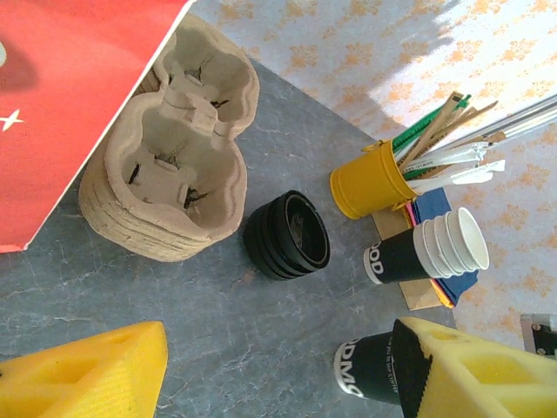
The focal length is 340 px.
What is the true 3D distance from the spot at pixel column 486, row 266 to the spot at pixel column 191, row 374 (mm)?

397 millimeters

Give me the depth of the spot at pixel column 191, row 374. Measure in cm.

29.6 centimeters

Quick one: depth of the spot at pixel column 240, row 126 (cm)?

30.5 centimeters

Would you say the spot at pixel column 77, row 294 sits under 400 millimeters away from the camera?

yes

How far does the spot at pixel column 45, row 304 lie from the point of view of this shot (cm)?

24.1 centimeters

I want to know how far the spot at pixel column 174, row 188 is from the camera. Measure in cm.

28.0 centimeters

